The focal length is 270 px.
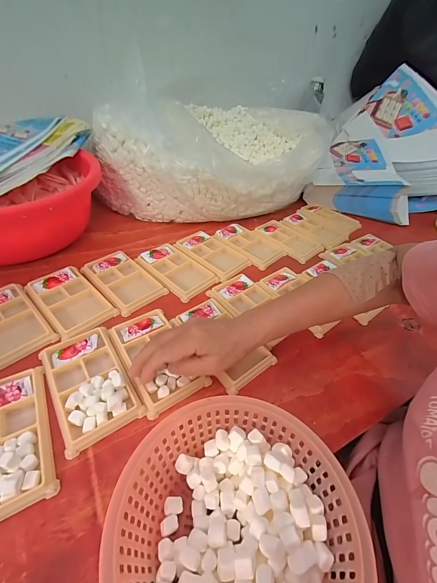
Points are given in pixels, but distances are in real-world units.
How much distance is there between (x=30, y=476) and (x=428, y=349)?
494 mm

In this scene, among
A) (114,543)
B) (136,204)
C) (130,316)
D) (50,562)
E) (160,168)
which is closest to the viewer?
(114,543)

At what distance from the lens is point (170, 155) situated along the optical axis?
51.1 cm

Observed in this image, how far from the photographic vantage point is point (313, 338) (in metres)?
0.39

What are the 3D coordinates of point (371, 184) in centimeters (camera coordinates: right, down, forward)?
(36.3, -25.3, 63.8)

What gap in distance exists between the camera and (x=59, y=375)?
1.029ft

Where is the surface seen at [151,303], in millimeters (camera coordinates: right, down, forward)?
(-102, 18, 411)

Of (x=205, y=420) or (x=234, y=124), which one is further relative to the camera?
(x=234, y=124)

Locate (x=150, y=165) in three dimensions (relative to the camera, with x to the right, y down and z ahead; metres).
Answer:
(-0.128, -0.235, 0.505)

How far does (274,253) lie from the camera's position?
1.729 ft

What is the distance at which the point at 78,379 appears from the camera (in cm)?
32.2

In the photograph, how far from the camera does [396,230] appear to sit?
644 millimetres

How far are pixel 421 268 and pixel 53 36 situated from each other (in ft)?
3.52

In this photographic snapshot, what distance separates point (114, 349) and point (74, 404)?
0.253 feet

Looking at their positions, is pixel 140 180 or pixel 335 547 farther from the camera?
pixel 140 180

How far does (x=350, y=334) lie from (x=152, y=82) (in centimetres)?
107.1

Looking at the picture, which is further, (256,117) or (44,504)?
(256,117)

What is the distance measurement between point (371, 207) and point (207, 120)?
1.554 ft

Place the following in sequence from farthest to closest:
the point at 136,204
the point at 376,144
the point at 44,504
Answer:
1. the point at 376,144
2. the point at 136,204
3. the point at 44,504

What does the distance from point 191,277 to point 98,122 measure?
1.159ft

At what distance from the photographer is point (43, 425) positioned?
0.27 meters

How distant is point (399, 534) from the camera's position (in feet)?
0.70

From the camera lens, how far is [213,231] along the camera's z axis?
57.4cm
